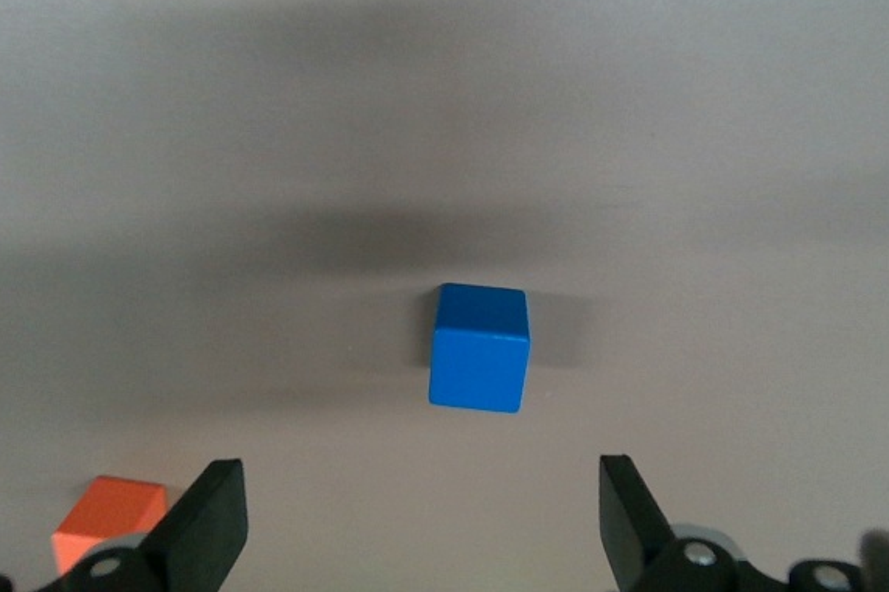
> The blue block at (481, 348) and the orange block at (118, 507): which of them is farther from the lens?
The orange block.
> Width across the blue block at (481, 348), please. No need to be exact.
About 5 centimeters.
